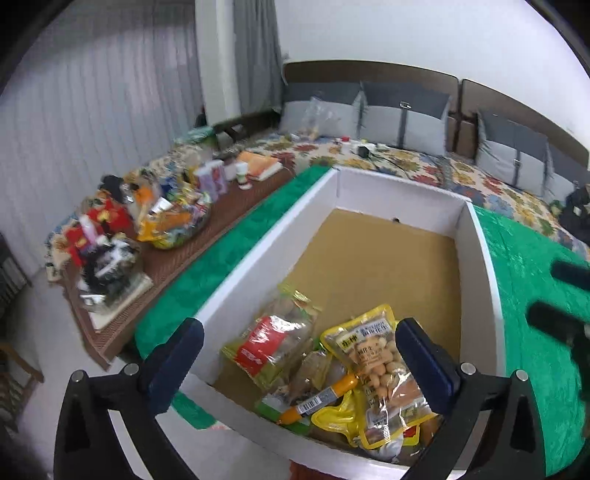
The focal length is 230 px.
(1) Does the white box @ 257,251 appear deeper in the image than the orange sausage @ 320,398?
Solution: yes
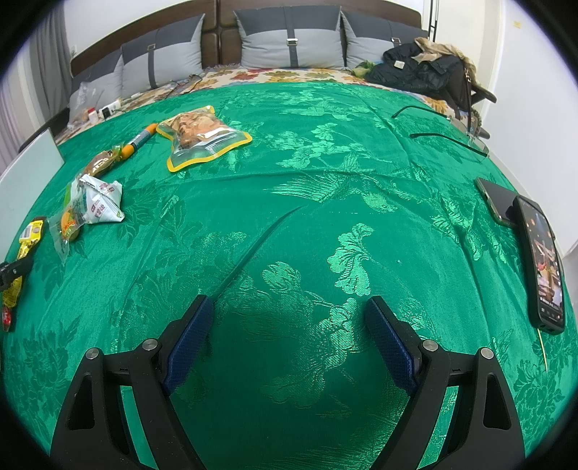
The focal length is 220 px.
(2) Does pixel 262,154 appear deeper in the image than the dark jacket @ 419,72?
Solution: no
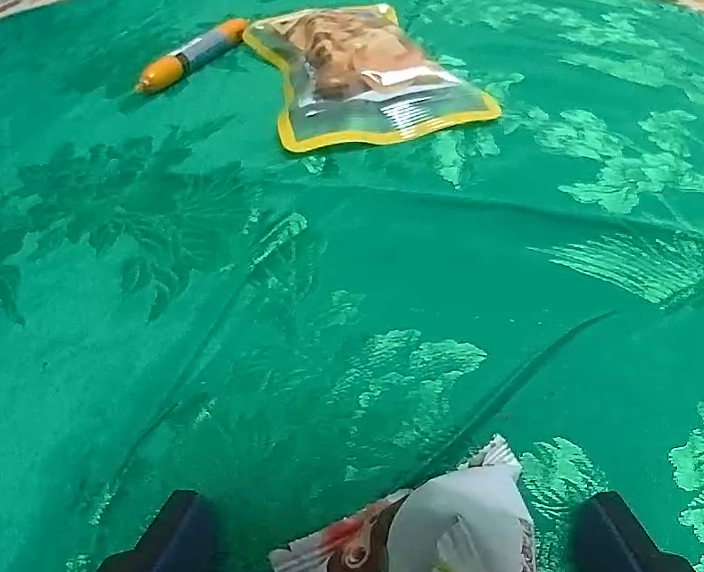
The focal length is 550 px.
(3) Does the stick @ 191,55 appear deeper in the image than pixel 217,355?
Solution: yes
